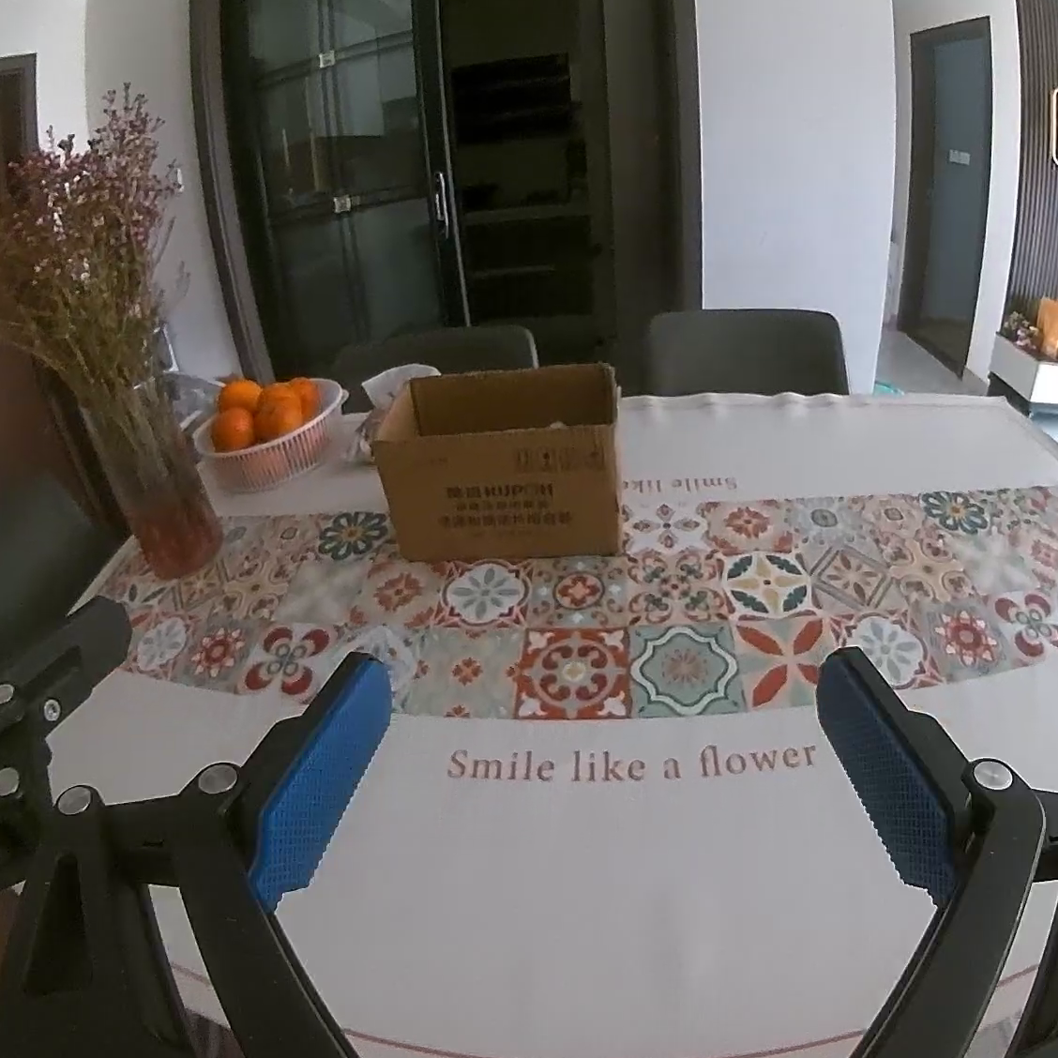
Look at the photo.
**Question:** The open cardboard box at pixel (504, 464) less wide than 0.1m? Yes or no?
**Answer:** no

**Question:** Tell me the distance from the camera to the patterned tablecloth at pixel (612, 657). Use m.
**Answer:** 0.483m

